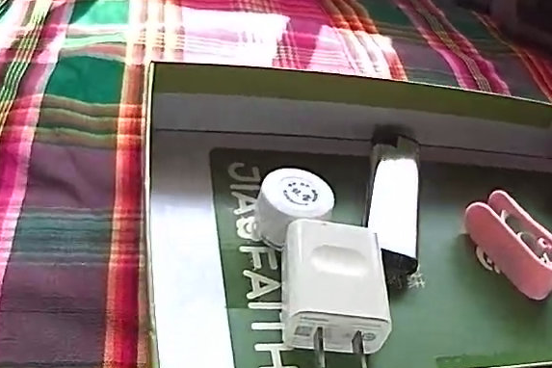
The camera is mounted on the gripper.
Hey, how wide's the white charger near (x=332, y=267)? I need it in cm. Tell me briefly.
A grasp on the white charger near (x=332, y=267) requires a jaw opening of about 3.4 cm.

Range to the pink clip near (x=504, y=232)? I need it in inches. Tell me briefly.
Seen from the camera, the pink clip near (x=504, y=232) lies at a depth of 9.1 in.

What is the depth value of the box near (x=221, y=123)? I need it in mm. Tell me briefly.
Relative to the camera, the box near (x=221, y=123) sits at a depth of 256 mm.

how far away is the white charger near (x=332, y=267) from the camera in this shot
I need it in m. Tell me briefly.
The depth of the white charger near (x=332, y=267) is 0.191 m.

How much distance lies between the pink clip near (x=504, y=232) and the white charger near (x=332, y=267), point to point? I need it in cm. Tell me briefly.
Going straight from the pink clip near (x=504, y=232) to the white charger near (x=332, y=267) covers 8.5 cm.

